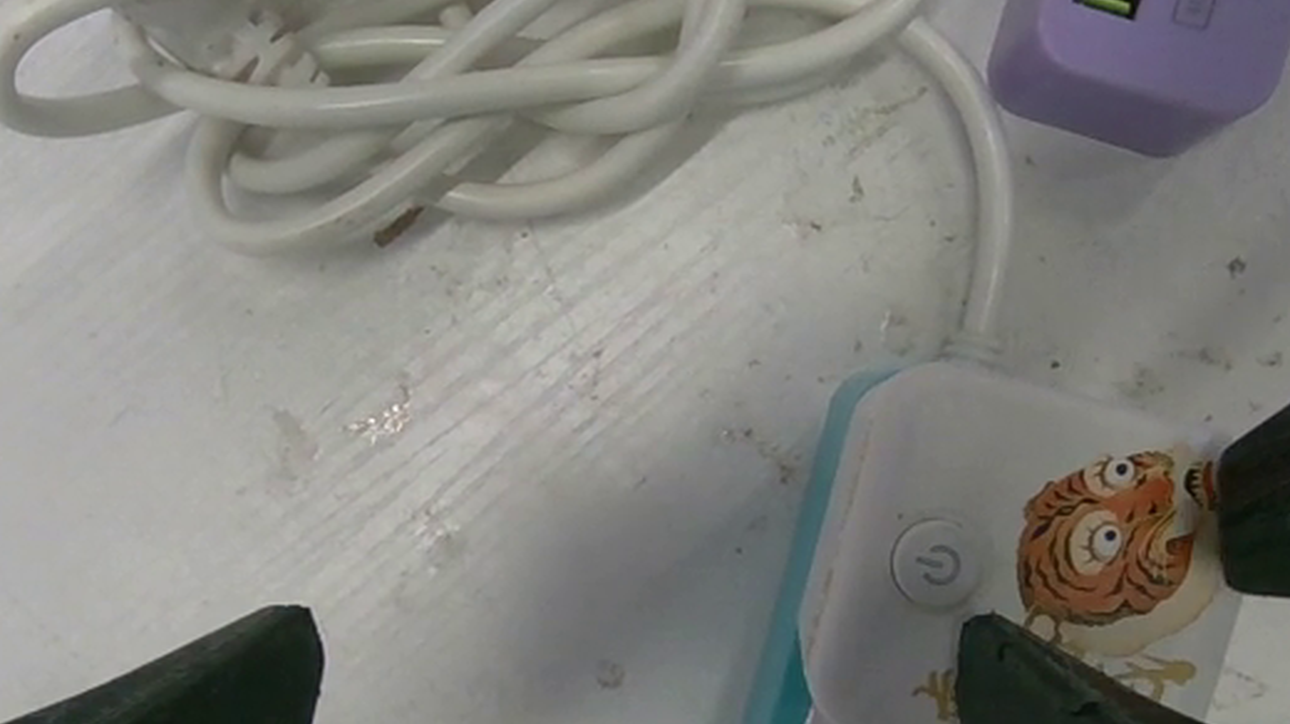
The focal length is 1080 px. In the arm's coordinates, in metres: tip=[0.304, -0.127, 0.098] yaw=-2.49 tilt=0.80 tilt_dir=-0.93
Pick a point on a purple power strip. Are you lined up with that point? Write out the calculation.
Purple power strip: pixel (1154, 3)
Where the gripper would land if it went straight down: (650, 554)
Error right in the image ≈ 0.097 m
Error up in the image ≈ 0.109 m
Image right, in the arm's axes = (cos(yaw), sin(yaw)) = (cos(-2.49), sin(-2.49)) = (-0.795, -0.606)
Image up, in the arm's axes = (-sin(yaw), cos(yaw)) = (0.606, -0.795)
Move = error right * image right + error up * image up = 0.097 * (-0.795, -0.606) + 0.109 * (0.606, -0.795) = (-0.011, -0.145) m
Target = tip + move = (0.304, -0.127) + (-0.011, -0.145) = (0.293, -0.272) m
Distance to move = sqrt((-0.011)^2 + (-0.145)^2) = 0.145 m
Lined up (within 0.02 m)? 0.145 >= 0.02, so no
